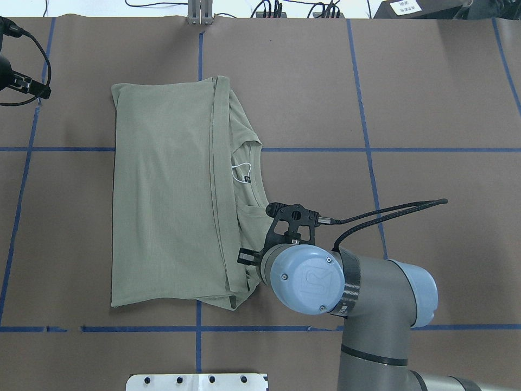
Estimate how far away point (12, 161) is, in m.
0.889
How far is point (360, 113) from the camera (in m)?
0.938
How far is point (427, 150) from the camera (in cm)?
90.3
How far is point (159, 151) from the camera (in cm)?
88.4
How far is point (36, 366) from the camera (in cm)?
73.1
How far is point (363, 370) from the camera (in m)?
0.433
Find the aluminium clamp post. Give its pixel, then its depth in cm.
(199, 11), 99.0 cm
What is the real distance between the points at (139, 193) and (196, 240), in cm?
16.3
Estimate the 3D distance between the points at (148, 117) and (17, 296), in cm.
48.0
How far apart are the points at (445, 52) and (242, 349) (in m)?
0.925
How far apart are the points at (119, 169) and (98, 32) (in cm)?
42.2
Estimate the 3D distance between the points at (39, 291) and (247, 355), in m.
0.439
